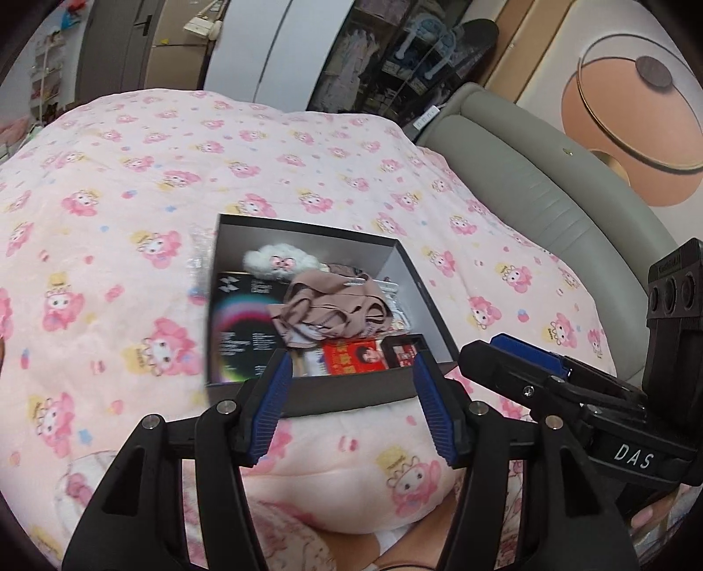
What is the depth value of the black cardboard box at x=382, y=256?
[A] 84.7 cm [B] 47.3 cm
B

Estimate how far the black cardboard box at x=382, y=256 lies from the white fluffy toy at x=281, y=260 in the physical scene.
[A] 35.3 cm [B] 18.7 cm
B

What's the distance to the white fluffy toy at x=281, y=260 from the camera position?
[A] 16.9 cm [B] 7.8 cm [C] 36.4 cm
C

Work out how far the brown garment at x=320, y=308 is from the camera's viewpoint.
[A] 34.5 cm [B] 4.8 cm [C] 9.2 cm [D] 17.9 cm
A

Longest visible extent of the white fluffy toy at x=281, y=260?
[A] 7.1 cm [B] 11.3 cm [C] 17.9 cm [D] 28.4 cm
B

